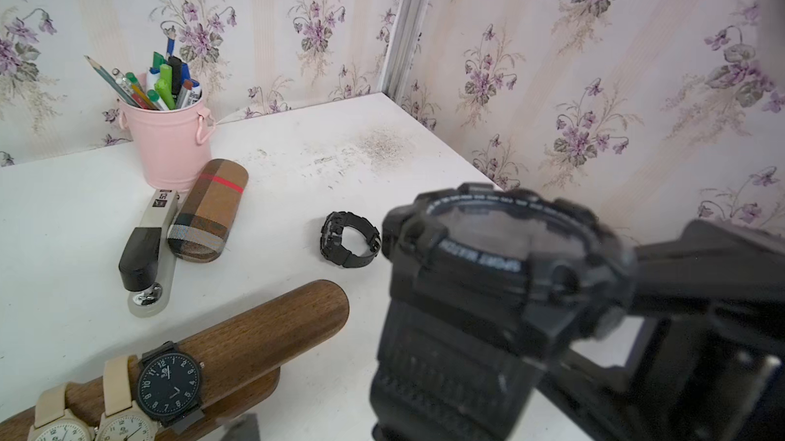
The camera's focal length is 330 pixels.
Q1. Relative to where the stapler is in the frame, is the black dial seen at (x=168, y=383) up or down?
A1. Down

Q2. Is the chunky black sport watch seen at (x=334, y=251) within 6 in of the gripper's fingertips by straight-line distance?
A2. No

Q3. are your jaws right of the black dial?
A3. Yes

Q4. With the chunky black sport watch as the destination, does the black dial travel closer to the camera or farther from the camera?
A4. Farther

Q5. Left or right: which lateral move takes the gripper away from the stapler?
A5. Right

